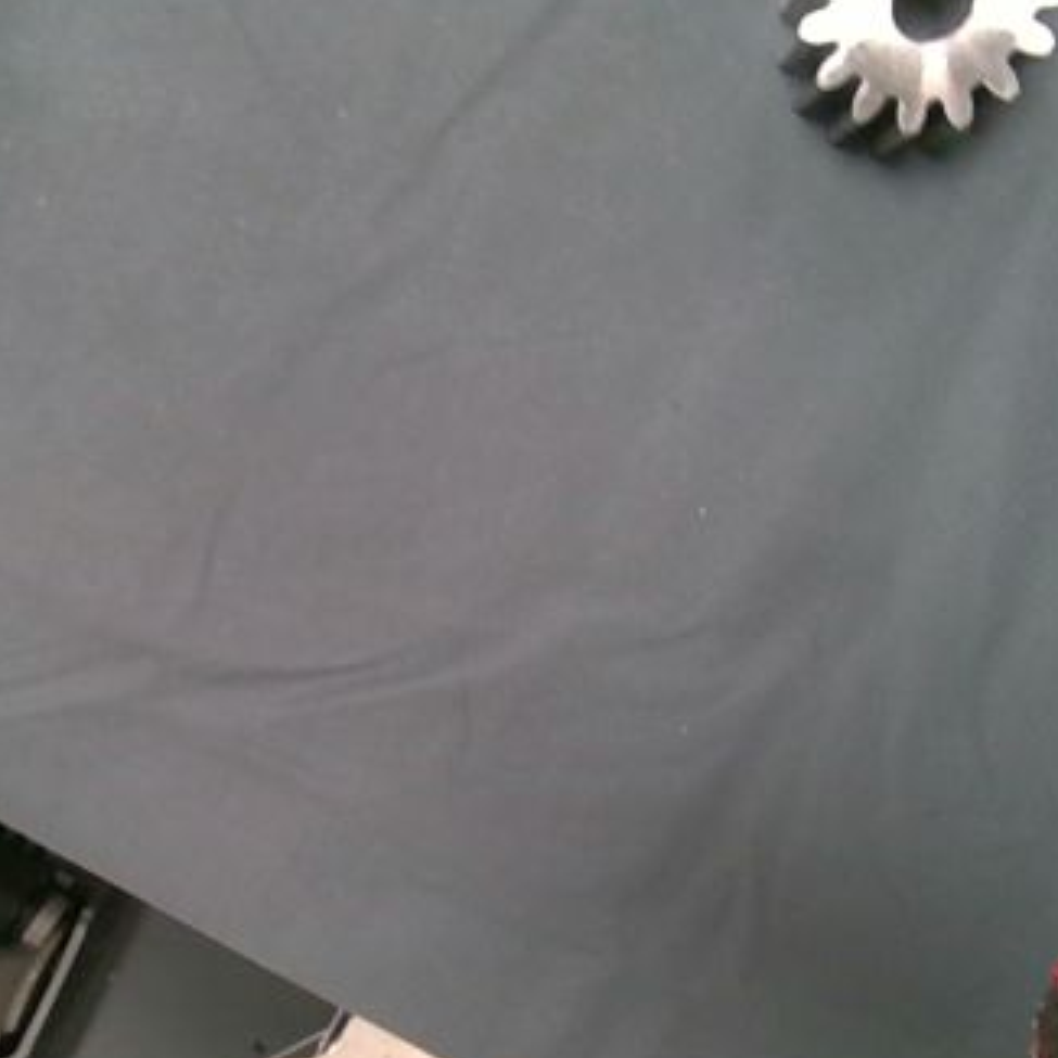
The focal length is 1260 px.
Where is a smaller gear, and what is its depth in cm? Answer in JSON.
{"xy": [922, 8], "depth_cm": 25.7}
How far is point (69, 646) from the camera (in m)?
0.34
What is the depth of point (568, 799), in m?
0.33
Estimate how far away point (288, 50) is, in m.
0.29
